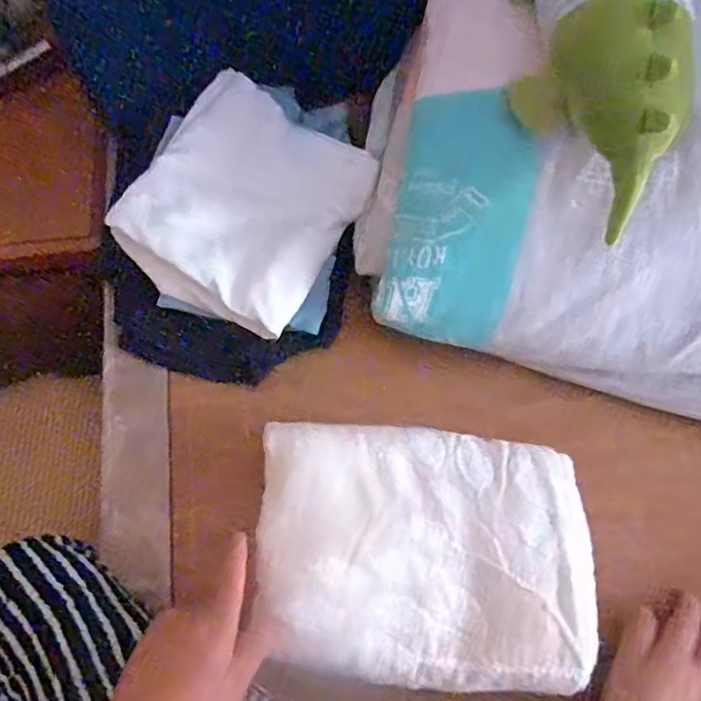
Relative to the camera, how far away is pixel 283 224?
589 millimetres

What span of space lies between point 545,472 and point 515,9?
408 millimetres

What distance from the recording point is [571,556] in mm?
484

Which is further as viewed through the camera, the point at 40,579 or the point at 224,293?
the point at 224,293

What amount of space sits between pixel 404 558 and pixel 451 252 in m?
0.264

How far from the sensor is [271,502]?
1.591 feet

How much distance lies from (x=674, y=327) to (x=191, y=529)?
48.2 cm

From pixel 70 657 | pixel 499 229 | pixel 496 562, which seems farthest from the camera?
pixel 499 229

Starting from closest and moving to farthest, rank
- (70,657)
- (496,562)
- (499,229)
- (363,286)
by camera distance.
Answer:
(70,657) → (496,562) → (499,229) → (363,286)

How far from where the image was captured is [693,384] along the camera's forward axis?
1.915ft

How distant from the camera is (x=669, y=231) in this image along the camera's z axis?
0.547 metres

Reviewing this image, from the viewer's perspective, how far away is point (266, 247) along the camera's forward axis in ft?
1.912

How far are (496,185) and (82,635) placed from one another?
0.497 m

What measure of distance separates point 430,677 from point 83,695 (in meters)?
0.256

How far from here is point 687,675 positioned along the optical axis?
48.3 cm

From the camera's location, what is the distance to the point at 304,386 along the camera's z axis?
0.623 metres

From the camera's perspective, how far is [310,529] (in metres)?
0.474

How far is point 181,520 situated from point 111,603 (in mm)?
108

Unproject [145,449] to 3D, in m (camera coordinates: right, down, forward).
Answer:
(-0.199, 0.097, 0.562)

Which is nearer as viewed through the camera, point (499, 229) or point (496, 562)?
point (496, 562)

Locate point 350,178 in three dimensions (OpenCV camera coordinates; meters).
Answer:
(-0.001, -0.175, 0.615)

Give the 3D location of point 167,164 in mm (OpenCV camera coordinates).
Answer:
(-183, -186, 589)

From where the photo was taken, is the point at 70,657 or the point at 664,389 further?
the point at 664,389
